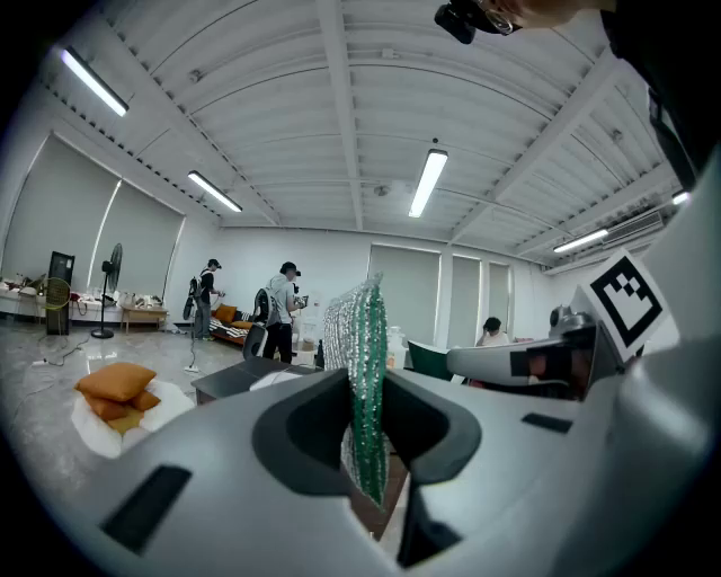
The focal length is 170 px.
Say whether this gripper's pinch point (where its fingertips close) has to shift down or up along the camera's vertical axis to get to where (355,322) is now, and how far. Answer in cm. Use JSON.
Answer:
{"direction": "up", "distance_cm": 3.1}

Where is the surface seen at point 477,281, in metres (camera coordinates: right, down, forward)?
(2.537, -0.111, 3.303)

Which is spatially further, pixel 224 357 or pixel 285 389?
pixel 224 357

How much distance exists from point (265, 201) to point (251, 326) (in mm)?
2311

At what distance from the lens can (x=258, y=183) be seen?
2116 millimetres

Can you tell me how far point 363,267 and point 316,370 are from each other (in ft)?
8.85

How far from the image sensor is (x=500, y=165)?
135.0 cm

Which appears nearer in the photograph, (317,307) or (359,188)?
(359,188)

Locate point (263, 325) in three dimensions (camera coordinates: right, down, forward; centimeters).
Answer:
(-107.5, 42.8, 169.4)

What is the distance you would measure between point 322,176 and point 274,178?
0.75 meters

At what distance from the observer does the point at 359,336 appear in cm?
9.9

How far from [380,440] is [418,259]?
3.61 metres

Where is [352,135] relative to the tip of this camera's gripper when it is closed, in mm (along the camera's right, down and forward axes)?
(-92, -1467, 1177)

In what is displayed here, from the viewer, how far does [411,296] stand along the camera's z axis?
330.6cm

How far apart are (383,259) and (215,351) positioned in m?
3.42

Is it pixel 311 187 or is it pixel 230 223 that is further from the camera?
pixel 230 223

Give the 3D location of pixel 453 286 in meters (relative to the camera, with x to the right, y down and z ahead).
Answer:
(1.928, 0.012, 3.297)

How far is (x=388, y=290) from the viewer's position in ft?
10.95

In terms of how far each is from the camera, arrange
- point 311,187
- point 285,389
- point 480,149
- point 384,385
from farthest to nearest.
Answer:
point 311,187
point 480,149
point 384,385
point 285,389

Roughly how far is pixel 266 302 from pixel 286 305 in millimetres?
234

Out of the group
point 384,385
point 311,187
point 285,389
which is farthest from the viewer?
point 311,187

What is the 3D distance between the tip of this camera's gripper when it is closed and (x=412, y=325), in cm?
332.5

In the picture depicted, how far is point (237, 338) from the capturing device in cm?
242.1

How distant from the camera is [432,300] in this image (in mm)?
3295

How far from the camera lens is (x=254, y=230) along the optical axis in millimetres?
3421

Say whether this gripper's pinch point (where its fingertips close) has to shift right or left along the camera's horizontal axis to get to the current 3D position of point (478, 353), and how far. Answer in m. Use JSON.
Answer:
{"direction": "right", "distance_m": 0.101}

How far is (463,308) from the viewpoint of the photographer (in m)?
3.22
